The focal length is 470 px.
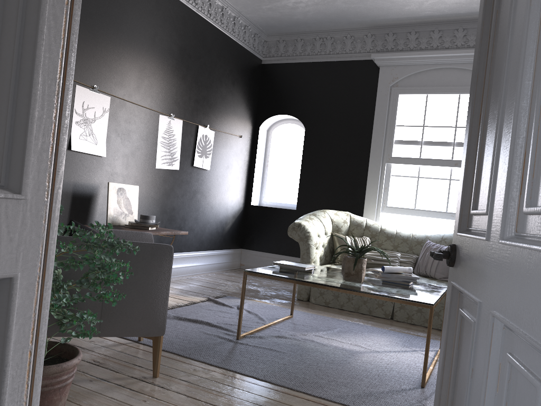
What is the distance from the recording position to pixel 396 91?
6.78m

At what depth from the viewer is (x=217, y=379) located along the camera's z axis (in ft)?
9.39

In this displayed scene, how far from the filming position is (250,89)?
7655 mm

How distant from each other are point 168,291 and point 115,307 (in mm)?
304

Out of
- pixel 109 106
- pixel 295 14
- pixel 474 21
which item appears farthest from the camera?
pixel 295 14

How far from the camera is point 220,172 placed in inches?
280

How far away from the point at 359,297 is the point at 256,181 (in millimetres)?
3273

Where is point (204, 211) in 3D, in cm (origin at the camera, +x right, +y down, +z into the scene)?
(-97, -2, 682)

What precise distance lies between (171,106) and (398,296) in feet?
12.9

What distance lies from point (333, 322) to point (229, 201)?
10.8ft

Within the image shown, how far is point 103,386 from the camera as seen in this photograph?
2.58 meters

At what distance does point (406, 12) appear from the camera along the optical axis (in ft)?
20.9

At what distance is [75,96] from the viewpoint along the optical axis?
4.62m

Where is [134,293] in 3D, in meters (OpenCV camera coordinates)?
(-0.77, 0.46, 2.67)

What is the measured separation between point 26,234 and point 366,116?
6.57 m

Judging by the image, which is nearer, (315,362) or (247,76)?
(315,362)

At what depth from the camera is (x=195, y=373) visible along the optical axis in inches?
115

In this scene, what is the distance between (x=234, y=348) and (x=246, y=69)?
16.9 feet

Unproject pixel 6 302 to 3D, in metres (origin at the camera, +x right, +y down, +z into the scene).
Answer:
(-0.55, 0.19, 0.97)

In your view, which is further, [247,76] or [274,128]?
[274,128]

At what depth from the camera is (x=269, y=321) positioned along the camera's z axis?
174 inches

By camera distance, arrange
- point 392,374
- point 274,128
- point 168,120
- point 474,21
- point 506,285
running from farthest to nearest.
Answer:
point 274,128 → point 474,21 → point 168,120 → point 392,374 → point 506,285

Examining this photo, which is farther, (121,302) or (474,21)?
(474,21)
